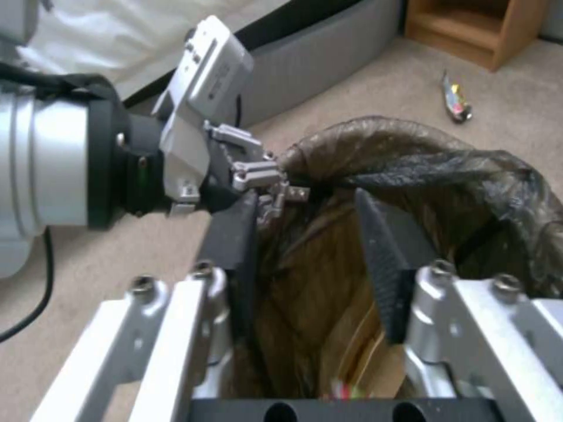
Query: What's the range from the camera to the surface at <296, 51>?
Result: About 91.5 centimeters.
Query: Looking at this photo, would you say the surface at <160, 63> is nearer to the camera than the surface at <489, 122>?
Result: Yep.
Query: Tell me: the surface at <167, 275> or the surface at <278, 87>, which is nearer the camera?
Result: The surface at <167, 275>.
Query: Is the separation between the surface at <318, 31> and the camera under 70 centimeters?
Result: Nope.
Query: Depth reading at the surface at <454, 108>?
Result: About 86.1 centimeters.
